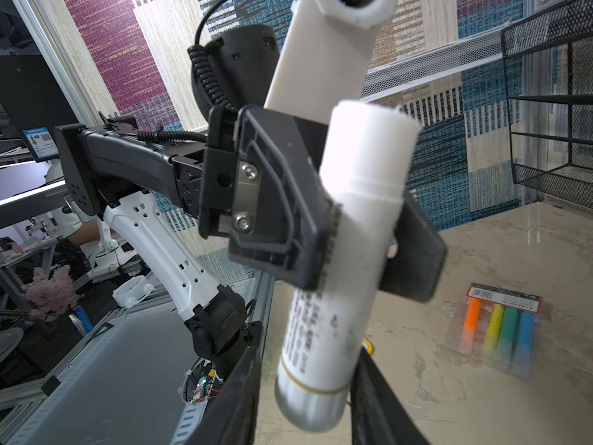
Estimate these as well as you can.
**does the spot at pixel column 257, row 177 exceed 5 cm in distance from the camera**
yes

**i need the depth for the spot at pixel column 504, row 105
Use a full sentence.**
In camera coordinates, the spot at pixel column 504, row 105 has a depth of 59.2 cm.

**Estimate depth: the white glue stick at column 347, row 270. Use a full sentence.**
Judging by eye, the white glue stick at column 347, row 270 is 6.4 cm from the camera.

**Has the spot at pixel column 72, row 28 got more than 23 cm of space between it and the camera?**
yes

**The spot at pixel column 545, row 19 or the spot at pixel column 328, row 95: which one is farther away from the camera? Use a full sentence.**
For the spot at pixel column 545, row 19 versus the spot at pixel column 328, row 95, the deeper object is the spot at pixel column 545, row 19.

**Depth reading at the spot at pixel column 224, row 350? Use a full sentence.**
From the lens, the spot at pixel column 224, row 350 is about 42.1 cm away.

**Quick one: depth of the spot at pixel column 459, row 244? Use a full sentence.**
In camera coordinates, the spot at pixel column 459, row 244 has a depth of 55.9 cm.

